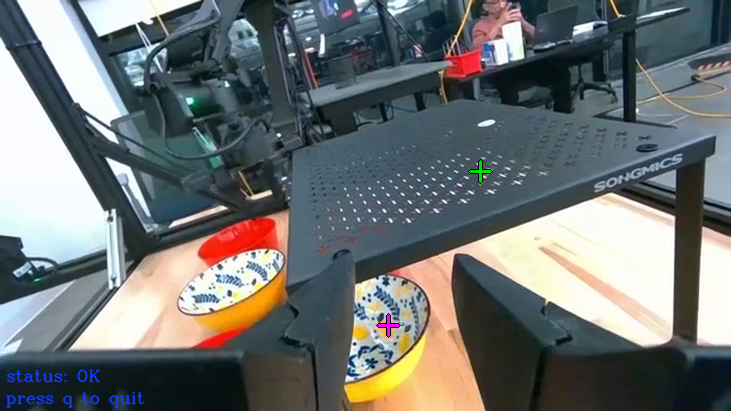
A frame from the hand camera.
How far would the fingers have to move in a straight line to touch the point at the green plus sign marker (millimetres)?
About 147 mm
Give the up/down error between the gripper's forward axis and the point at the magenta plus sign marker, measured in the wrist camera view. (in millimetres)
Down by 159 mm
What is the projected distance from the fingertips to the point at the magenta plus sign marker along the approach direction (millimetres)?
About 175 mm
